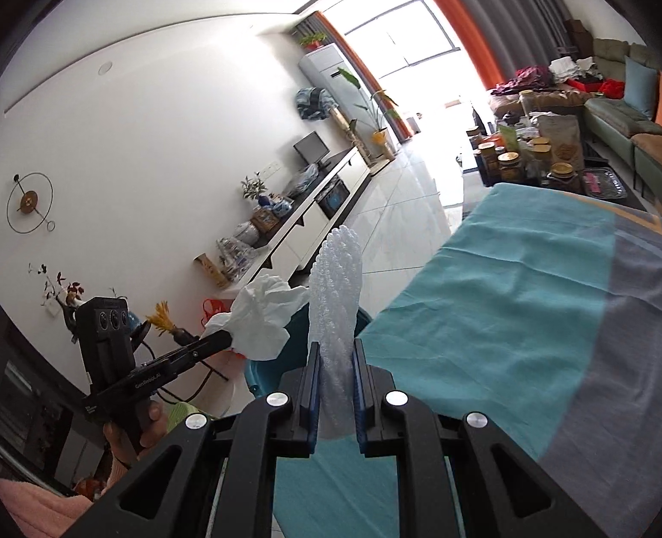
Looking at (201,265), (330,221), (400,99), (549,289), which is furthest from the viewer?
(400,99)

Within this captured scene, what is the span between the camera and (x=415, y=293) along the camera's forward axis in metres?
0.248

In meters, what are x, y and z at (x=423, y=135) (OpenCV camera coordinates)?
(1.268, -1.888, 3.169)

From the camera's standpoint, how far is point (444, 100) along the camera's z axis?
3089 mm

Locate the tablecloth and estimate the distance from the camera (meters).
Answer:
(503, 297), 0.183 meters

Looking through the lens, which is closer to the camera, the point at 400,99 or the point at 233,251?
the point at 233,251

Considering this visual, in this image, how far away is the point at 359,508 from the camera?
123mm

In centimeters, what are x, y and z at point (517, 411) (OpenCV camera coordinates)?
(12.0, 8.9, 11.8)

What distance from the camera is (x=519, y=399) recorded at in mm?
122

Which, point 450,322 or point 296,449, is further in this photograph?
point 450,322

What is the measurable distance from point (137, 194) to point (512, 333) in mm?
2040

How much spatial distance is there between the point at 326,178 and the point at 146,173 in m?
1.548

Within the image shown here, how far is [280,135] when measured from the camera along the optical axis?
244.0 cm

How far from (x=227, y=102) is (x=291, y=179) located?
1.040 m

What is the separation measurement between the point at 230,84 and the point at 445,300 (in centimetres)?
282.5

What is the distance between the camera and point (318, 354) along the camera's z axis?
10.6 cm

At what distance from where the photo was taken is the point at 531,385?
0.123 meters

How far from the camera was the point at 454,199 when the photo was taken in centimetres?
168.4
